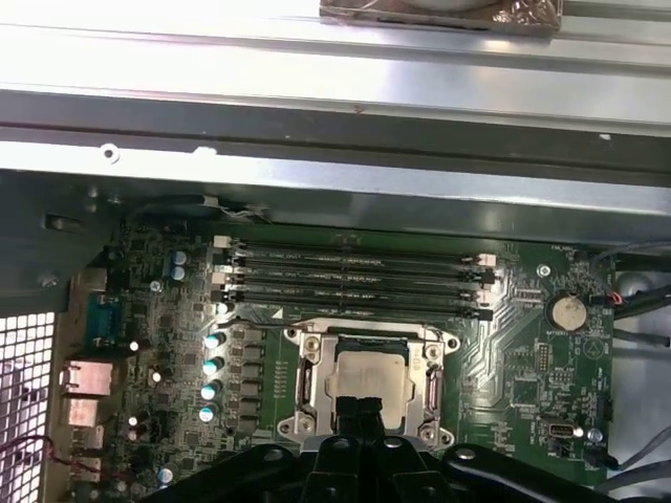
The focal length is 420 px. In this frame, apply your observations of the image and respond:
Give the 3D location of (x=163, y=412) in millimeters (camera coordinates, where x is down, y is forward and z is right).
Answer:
(91, 241, -99)

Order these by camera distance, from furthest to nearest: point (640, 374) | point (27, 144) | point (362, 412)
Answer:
point (640, 374), point (362, 412), point (27, 144)

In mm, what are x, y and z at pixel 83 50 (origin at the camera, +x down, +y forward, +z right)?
(-136, 273, -165)

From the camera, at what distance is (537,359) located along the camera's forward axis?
243 mm

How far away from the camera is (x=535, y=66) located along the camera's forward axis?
276 millimetres

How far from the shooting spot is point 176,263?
9.52 inches

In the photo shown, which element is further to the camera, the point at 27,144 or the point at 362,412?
the point at 362,412

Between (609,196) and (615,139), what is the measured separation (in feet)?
0.04

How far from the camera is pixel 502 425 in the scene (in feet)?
0.79

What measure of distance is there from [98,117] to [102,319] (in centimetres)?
17.1

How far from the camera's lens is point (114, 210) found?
7.85 inches

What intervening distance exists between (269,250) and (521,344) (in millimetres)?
158

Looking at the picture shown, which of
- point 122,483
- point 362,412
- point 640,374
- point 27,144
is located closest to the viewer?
point 27,144

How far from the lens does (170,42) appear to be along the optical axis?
10.81 inches

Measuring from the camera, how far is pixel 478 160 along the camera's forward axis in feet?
0.32

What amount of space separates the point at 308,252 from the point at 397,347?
7.5cm

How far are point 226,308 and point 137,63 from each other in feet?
0.58

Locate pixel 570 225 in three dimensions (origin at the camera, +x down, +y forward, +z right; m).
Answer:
(-0.014, 0.188, 0.108)

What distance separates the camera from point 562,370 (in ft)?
0.80

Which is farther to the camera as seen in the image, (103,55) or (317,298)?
(103,55)

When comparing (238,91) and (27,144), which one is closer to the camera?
(27,144)

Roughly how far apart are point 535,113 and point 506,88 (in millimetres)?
25

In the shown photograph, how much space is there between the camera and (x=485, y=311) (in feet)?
0.79
